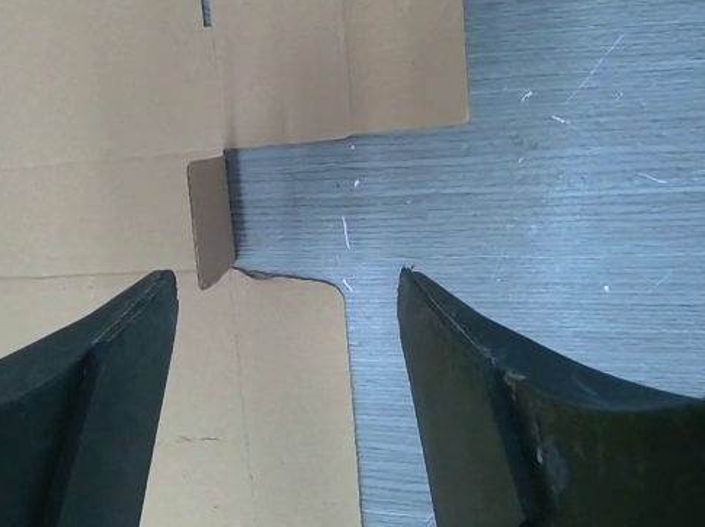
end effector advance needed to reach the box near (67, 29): 17.9 cm.
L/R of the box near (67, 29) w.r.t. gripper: Left.
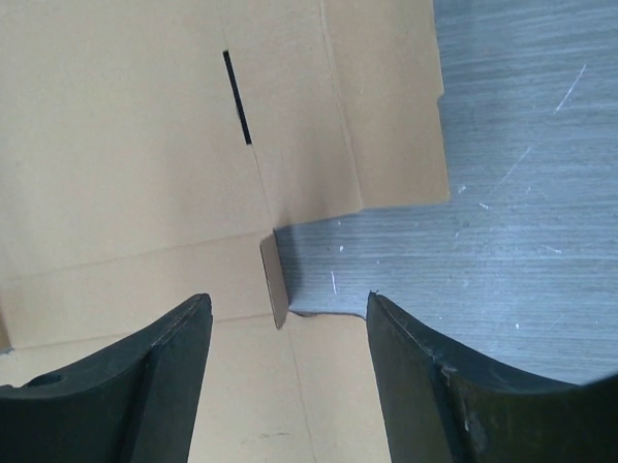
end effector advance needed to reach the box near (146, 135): 17.8 cm.
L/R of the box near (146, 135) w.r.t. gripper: Left.
